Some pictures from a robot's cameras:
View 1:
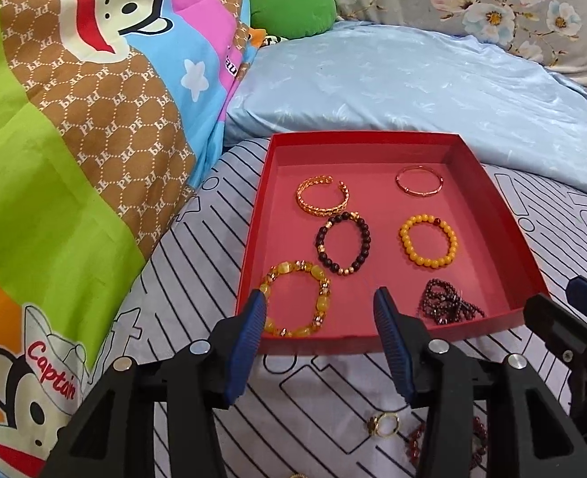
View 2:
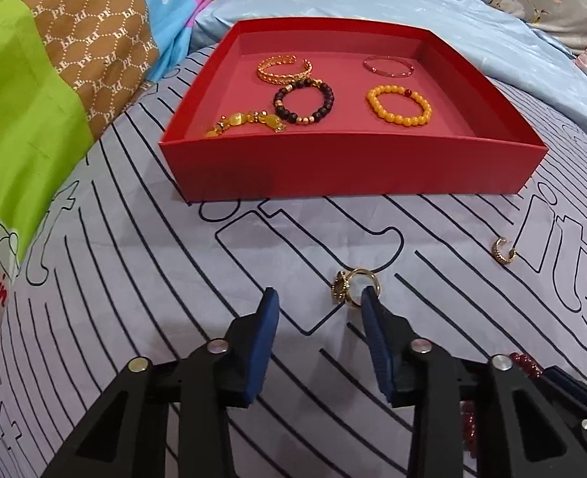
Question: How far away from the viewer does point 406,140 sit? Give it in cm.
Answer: 12.2 cm

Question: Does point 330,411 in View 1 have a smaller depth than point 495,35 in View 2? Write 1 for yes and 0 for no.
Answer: 1

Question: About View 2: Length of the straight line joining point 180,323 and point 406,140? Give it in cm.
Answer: 14.6 cm

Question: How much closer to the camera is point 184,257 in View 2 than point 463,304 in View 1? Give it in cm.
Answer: 4.9 cm

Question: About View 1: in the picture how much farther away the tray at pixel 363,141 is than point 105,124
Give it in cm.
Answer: 8.9 cm

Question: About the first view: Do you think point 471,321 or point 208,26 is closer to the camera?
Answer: point 471,321

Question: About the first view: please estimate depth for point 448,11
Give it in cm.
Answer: 63.1 cm

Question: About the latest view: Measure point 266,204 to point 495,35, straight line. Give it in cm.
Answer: 62.5 cm

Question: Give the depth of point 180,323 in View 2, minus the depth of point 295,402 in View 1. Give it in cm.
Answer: -5.0 cm

